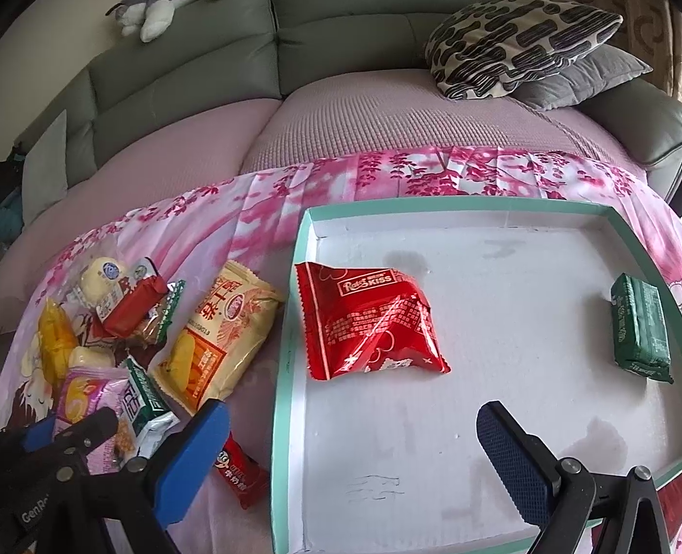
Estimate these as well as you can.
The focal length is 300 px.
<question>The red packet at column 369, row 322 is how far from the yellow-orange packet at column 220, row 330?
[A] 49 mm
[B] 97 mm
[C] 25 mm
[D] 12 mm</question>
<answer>B</answer>
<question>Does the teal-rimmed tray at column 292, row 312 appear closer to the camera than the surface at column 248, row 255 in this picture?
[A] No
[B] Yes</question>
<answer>B</answer>
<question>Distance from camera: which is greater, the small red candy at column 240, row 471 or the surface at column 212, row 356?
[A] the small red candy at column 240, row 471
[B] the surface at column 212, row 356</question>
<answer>B</answer>
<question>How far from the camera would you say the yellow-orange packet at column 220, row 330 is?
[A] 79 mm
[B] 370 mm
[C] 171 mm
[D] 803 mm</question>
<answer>C</answer>
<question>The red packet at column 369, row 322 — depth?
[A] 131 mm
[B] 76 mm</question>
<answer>A</answer>
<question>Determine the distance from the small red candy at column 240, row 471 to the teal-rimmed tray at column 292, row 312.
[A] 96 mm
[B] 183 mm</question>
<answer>A</answer>
